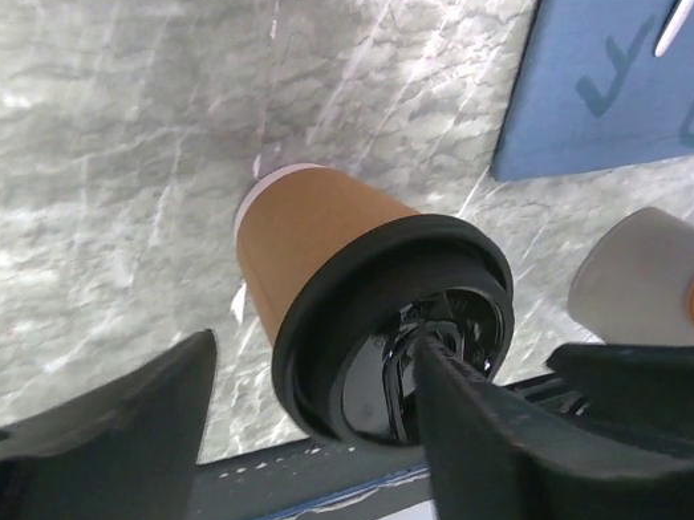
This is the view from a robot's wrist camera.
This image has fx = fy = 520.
**Question:** Who is nearer to the camera, point x=262, y=255 or the coffee at x=349, y=293?
**Answer:** The coffee at x=349, y=293

**Question:** What is the direct line distance between point x=689, y=186 and point x=145, y=208?
**Answer:** 15.4 inches

**Question:** In this picture, how far from the camera is point x=689, y=186?
**Answer:** 15.6 inches

**Question:** Tell me: point x=439, y=384 or point x=145, y=208, which is nearer the camera?
**Answer:** Point x=439, y=384

**Question:** I want to know how far point x=385, y=61 is from the coffee at x=349, y=293.
**Answer:** 4.7 inches

**Question:** the camera and point x=385, y=61 less than 11 inches apart? True or false?
**Answer:** True

**Question:** Of point x=143, y=109 and point x=139, y=395, which lies nearer to the camera?
**Answer:** Point x=139, y=395

**Question:** Point x=262, y=255 and point x=143, y=109: distance?
**Answer:** 2.7 inches

